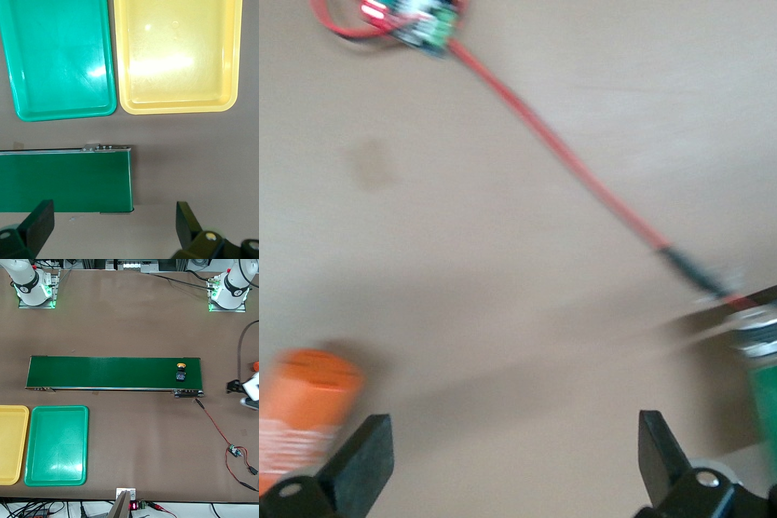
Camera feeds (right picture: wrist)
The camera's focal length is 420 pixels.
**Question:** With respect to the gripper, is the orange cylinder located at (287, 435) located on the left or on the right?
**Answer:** Left

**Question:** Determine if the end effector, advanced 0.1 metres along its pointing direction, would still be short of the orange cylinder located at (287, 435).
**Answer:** Nope

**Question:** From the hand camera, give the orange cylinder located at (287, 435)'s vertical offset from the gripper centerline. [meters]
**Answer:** Down 0.047 metres

